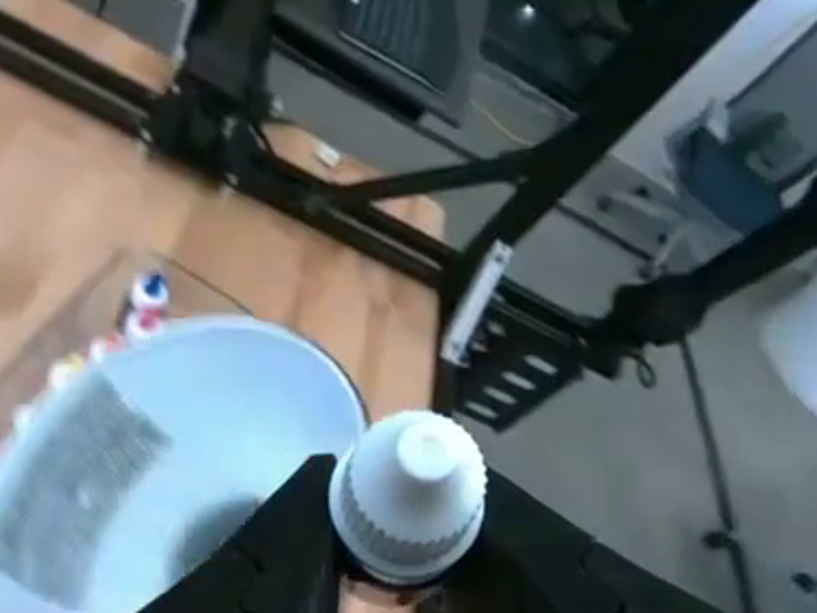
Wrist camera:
(1) Do you know how wide the white-capped food coloring bottle is (m)? A rough figure will do.
Solution: 0.02 m
(2) Say the depth of the white-capped food coloring bottle. In m, please. A rough figure will do.
Solution: 0.08 m
